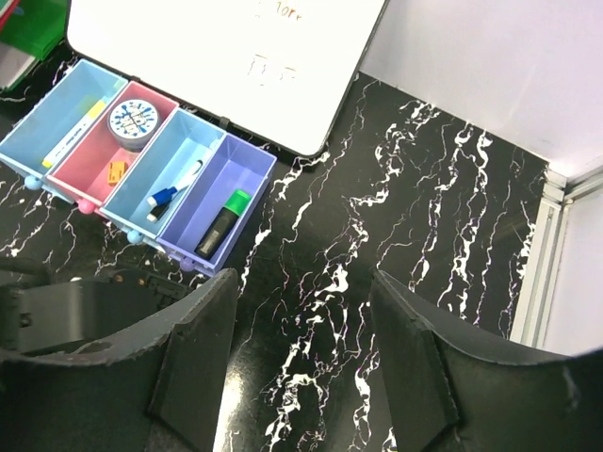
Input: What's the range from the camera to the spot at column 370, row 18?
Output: around 47.0 centimetres
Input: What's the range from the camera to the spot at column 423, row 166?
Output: around 59.6 centimetres
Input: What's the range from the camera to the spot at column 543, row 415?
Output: around 4.7 centimetres
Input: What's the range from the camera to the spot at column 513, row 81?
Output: around 53.6 centimetres
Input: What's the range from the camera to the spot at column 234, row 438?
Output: around 43.9 centimetres
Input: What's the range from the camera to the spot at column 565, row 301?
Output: around 56.9 centimetres
